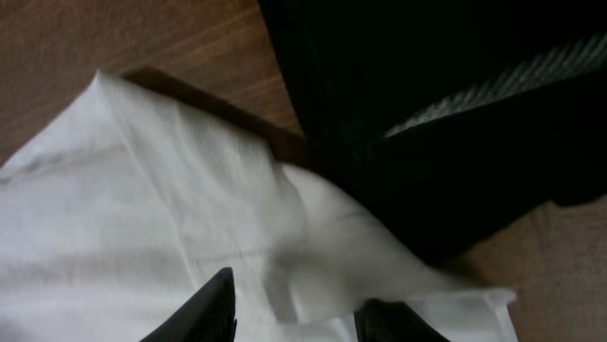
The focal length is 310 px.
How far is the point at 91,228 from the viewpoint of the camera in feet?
0.462

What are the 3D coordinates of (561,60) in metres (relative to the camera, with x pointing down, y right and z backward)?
(-0.025, 0.059, -0.070)

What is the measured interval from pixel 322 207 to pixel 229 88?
0.186 feet

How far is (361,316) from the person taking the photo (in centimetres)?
8.5

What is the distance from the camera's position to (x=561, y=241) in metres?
0.097

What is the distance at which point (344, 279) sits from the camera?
4.29 inches

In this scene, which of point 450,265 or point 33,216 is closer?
point 450,265

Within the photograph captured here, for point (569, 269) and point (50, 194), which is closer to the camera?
point (569, 269)

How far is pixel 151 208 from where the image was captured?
0.430 ft

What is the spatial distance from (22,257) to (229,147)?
13.3cm

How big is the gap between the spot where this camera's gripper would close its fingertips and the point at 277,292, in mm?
29

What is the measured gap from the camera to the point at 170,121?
0.114 metres

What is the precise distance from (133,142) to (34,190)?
6.7 centimetres

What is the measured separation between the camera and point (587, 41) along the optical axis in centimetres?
6.7

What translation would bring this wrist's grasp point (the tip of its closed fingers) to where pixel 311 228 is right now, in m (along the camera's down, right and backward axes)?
(-0.014, 0.004, -0.017)

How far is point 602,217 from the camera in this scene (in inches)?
3.68

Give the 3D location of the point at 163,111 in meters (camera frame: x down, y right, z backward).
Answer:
(-0.022, -0.051, -0.115)

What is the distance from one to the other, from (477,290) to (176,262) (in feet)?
0.383

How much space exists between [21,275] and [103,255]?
0.055 m

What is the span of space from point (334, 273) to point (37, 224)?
146 mm

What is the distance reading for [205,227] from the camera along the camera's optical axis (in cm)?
12.4

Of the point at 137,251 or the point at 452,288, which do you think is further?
the point at 137,251

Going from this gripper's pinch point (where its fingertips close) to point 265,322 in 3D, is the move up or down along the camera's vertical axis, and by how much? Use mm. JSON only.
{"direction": "down", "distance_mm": 26}

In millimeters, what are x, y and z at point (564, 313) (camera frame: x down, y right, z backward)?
(46, 86, -99)

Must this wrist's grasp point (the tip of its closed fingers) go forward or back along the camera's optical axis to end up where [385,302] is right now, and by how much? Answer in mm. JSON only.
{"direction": "back", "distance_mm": 24}
